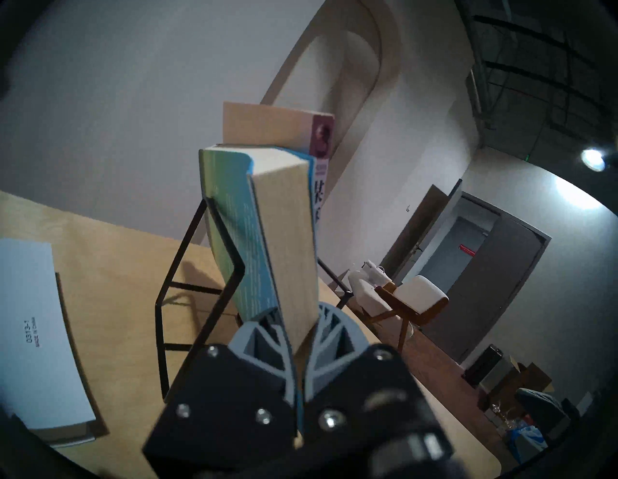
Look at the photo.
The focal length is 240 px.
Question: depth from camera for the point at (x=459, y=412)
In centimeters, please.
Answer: approx. 190.3 centimeters

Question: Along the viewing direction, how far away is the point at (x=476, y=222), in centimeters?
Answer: approx. 460.8 centimeters

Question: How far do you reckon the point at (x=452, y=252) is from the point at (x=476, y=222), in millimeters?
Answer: approx. 811 millimeters

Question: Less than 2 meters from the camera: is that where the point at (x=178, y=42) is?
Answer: yes

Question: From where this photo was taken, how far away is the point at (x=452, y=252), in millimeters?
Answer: approx. 4881 millimeters

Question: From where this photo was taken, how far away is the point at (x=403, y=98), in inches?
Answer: approx. 65.3 inches

